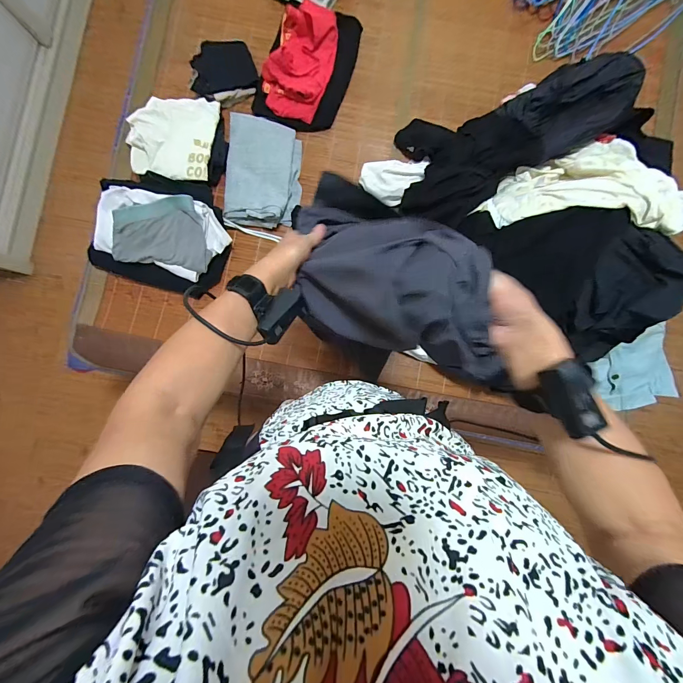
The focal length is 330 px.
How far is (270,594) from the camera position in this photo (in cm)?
15.4

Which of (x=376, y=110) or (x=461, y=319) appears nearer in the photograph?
(x=461, y=319)

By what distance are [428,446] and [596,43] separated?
4.007 feet

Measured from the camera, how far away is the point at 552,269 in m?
0.70

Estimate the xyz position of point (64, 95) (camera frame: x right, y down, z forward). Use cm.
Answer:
(-113.9, -100.9, 137.2)

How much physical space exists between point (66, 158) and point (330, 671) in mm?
1973

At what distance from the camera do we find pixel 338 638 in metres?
0.14

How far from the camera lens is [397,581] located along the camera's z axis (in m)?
0.17

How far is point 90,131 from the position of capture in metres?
1.44

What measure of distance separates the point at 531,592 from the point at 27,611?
0.23 m

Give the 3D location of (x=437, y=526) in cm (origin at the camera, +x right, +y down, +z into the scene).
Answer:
(5.8, 11.2, 20.3)

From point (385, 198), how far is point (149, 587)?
91.5cm

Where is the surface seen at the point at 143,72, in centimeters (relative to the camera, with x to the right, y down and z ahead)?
(-54.0, -73.5, 91.3)

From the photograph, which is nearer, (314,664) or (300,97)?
(314,664)

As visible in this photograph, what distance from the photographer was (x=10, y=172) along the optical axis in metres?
1.30

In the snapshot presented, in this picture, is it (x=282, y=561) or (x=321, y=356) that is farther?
(x=321, y=356)

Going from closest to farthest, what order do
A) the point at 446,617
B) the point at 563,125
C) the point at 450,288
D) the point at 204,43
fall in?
the point at 446,617 → the point at 450,288 → the point at 563,125 → the point at 204,43

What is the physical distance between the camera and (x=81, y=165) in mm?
1463

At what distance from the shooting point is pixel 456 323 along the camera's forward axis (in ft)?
1.08

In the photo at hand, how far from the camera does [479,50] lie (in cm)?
92.4

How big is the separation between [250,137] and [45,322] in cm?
129.5

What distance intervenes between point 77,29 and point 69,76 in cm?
20.8

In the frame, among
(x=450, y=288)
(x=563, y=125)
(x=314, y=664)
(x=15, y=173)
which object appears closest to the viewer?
(x=314, y=664)
